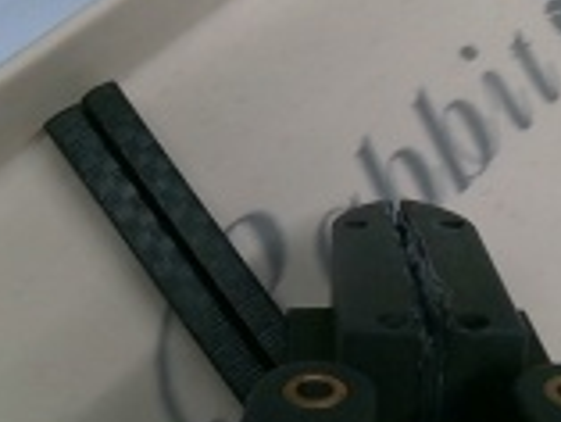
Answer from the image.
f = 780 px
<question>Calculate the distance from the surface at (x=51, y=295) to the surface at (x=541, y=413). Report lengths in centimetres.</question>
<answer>Approximately 7.5 cm.</answer>
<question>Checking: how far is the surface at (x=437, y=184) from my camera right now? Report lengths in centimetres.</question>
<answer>It's 12.5 cm away.</answer>
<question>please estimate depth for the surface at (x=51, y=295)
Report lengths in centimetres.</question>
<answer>11.6 cm, roughly.</answer>
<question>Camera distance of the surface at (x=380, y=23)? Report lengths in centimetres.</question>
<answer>Roughly 13.7 cm.</answer>
